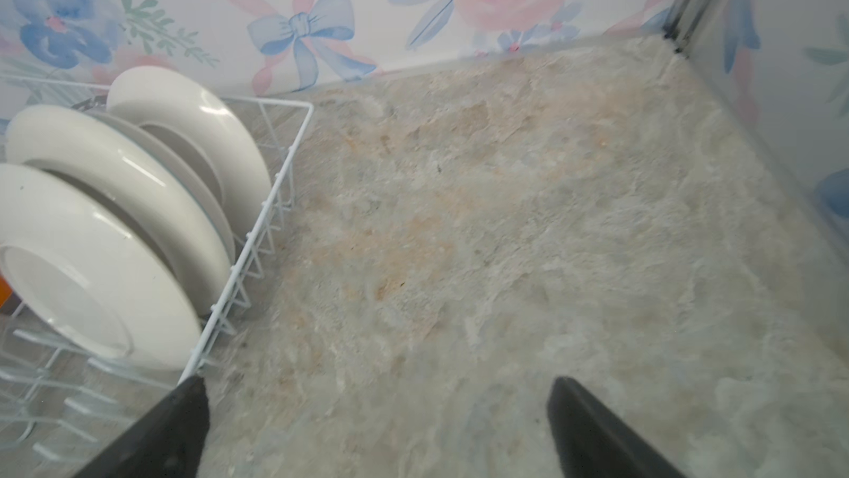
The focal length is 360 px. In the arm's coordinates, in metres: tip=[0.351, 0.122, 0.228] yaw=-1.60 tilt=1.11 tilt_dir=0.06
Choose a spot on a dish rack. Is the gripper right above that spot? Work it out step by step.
Dish rack: at (40, 397)
Where the gripper would land: (426, 446)
Offset right in the picture: about -0.357 m
Offset up in the picture: about 0.042 m
Picture right, in the arm's axes = (cos(yaw), sin(yaw)) = (cos(-1.60), sin(-1.60)) = (-0.029, -1.000)
Picture up, in the arm's axes = (-sin(yaw), cos(yaw)) = (1.000, -0.029)
Move = offset right * picture right + offset up * picture up = -0.357 * (-0.029, -1.000) + 0.042 * (1.000, -0.029) = (0.052, 0.356) m
New position = tip + move = (0.351, 0.122) + (0.052, 0.356) = (0.403, 0.478) m
Distance to move = sqrt(0.052^2 + 0.356^2) = 0.360 m
Lined up (within 0.02 m)? 0.360 >= 0.02, so no
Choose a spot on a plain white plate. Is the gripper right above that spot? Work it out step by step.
Plain white plate: at (79, 267)
Where the gripper would land: (426, 446)
Offset right in the picture: about -0.210 m
Offset up in the picture: about 0.089 m
Picture right, in the arm's axes = (cos(yaw), sin(yaw)) = (cos(-1.60), sin(-1.60)) = (-0.029, -1.000)
Picture up, in the arm's axes = (-sin(yaw), cos(yaw)) = (1.000, -0.029)
Move = offset right * picture right + offset up * picture up = -0.210 * (-0.029, -1.000) + 0.089 * (1.000, -0.029) = (0.095, 0.207) m
New position = tip + move = (0.351, 0.122) + (0.095, 0.207) = (0.446, 0.329) m
Distance to move = sqrt(0.095^2 + 0.207^2) = 0.228 m
Lined up (within 0.02 m)? 0.228 >= 0.02, so no
